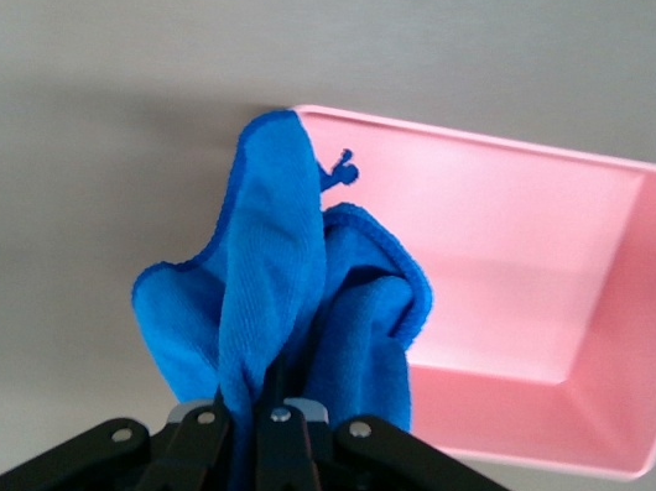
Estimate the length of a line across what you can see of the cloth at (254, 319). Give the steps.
Physical size ~ 9.1 cm
Edges: (163, 375), (392, 237)
Size in pixels = sqrt((392 - 163)**2 + (375 - 237)**2) = 267 px
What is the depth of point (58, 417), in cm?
46.6
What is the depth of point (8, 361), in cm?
44.8
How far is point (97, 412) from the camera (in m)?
0.464
